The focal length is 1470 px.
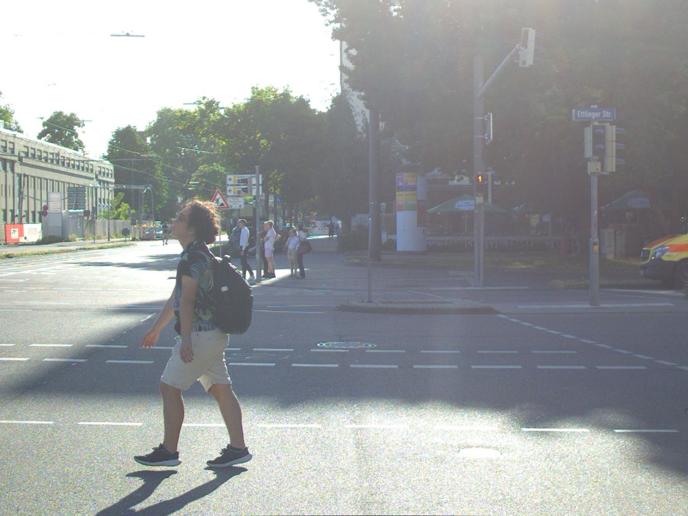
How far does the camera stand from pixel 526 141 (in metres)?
44.9

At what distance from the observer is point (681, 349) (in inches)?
739

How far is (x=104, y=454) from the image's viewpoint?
10.1m

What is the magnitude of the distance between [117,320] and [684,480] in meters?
14.6

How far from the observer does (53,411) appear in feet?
40.6

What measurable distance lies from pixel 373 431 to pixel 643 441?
207 cm

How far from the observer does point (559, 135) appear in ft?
145

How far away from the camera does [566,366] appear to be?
1682 centimetres

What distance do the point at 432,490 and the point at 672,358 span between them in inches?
374

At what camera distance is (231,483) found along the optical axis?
9.18m

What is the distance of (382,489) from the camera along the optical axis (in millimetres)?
8943

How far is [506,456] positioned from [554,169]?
127 ft

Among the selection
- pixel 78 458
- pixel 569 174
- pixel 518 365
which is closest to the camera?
pixel 78 458

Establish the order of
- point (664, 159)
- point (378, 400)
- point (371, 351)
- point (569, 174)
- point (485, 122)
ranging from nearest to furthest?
point (378, 400)
point (371, 351)
point (664, 159)
point (485, 122)
point (569, 174)

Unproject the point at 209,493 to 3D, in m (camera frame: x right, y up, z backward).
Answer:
(-0.80, -1.39, -8.77)

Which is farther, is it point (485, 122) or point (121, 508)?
point (485, 122)

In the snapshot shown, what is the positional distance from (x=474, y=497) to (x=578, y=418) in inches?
152

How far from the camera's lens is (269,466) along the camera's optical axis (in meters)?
9.73

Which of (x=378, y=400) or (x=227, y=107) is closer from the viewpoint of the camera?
(x=378, y=400)

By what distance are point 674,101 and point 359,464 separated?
114ft

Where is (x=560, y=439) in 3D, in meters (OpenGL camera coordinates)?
(1.66, -1.38, -11.29)

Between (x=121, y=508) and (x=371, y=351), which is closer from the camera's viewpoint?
(x=121, y=508)

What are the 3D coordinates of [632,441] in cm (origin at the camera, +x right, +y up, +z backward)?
(220, -139, -1124)
